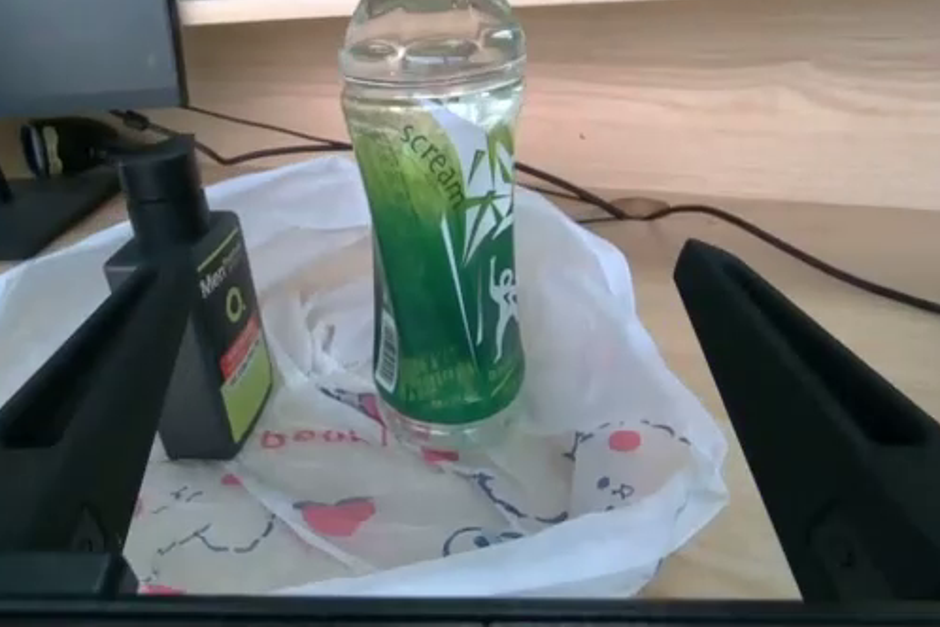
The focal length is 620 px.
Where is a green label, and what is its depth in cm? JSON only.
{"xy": [433, 146], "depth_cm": 21.3}
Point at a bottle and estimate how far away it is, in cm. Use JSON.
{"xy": [219, 388], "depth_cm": 27.1}
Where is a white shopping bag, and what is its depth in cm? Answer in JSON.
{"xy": [342, 512], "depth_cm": 25.2}
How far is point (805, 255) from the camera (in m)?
0.401
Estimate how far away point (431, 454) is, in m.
0.277
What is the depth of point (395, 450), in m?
0.280
